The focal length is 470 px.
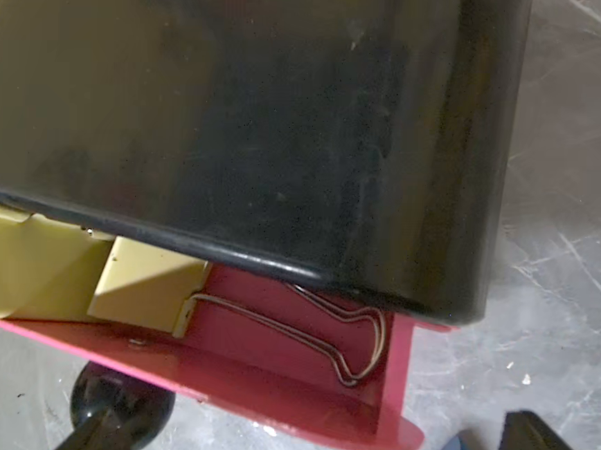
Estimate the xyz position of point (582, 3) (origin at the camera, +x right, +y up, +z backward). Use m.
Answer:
(0.170, 0.125, -0.267)

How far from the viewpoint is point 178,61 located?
12.8cm

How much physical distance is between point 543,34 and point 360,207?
240 millimetres

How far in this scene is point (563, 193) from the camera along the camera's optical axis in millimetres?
257

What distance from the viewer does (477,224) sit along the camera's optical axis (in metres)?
0.11

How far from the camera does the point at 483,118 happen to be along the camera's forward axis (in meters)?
0.11

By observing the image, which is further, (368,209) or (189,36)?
(189,36)

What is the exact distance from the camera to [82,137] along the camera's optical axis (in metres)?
0.14

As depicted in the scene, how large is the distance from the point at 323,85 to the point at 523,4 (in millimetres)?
63

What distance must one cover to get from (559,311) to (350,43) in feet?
0.67

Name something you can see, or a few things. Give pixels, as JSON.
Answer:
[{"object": "pink top drawer", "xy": [273, 384]}]

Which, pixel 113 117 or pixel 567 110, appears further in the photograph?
pixel 567 110

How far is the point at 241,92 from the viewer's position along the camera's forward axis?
119 millimetres

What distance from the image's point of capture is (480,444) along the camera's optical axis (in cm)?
25.4

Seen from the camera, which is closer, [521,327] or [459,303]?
[459,303]

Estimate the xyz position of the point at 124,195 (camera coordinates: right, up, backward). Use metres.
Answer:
(-0.047, 0.008, -0.126)

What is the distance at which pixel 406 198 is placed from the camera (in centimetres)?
10.3

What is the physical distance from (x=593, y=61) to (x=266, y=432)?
280mm
